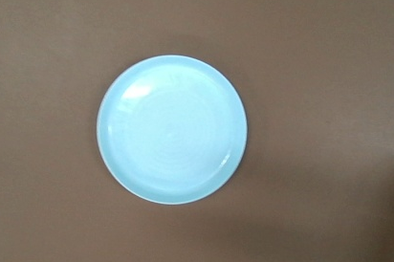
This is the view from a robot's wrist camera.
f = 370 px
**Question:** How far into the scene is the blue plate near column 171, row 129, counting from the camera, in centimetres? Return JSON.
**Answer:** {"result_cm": 47.4}

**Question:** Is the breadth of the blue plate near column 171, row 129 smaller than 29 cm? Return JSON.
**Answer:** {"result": true}

